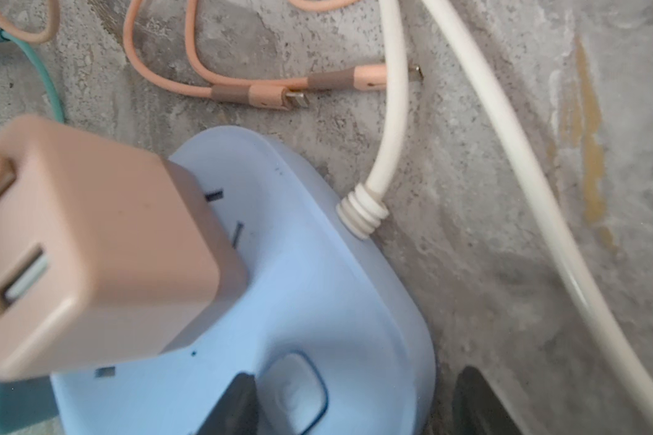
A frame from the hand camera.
The button has a depth from the camera of nine centimetres.
